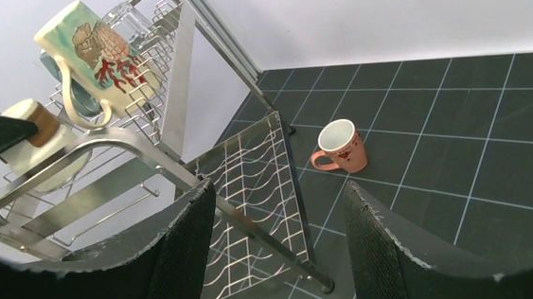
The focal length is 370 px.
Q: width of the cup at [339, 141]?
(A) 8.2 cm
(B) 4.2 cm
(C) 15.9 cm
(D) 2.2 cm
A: A
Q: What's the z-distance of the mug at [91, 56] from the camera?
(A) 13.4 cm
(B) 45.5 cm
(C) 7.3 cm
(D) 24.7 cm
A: B
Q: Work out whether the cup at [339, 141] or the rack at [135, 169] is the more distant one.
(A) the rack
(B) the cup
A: B
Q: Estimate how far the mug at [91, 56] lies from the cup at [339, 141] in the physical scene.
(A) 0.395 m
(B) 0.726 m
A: A
